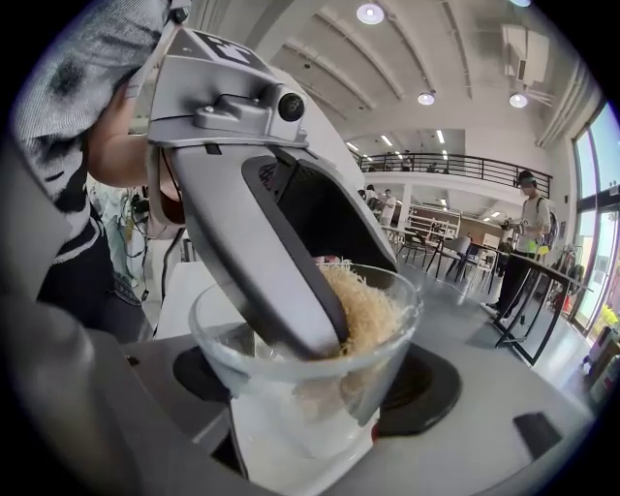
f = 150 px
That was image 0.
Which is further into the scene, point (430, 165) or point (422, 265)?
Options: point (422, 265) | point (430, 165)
point (430, 165)
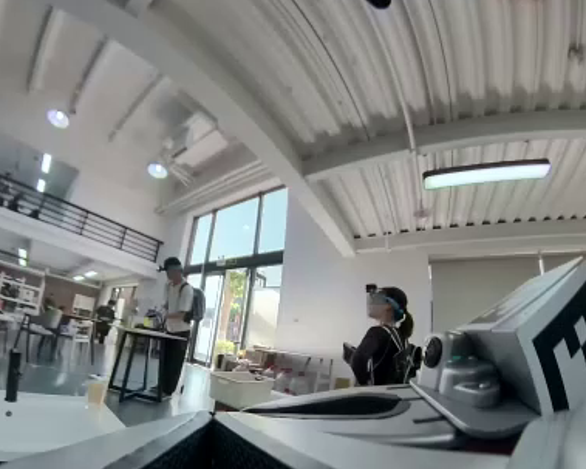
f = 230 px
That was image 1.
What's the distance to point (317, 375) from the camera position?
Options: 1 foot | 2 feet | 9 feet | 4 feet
9 feet
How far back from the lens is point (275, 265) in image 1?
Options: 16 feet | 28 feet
16 feet
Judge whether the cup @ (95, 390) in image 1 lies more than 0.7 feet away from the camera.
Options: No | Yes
Yes
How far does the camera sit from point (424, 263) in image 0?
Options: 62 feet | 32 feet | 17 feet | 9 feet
9 feet
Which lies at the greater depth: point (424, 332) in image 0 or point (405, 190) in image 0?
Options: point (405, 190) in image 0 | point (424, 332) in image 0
point (405, 190) in image 0
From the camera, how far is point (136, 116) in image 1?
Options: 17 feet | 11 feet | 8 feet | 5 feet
17 feet
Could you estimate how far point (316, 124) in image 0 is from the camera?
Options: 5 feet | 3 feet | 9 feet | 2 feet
9 feet
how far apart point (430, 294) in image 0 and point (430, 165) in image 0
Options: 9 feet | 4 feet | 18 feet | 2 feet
18 feet
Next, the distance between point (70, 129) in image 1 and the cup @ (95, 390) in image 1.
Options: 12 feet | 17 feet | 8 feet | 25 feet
25 feet
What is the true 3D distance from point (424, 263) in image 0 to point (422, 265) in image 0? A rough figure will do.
1 foot
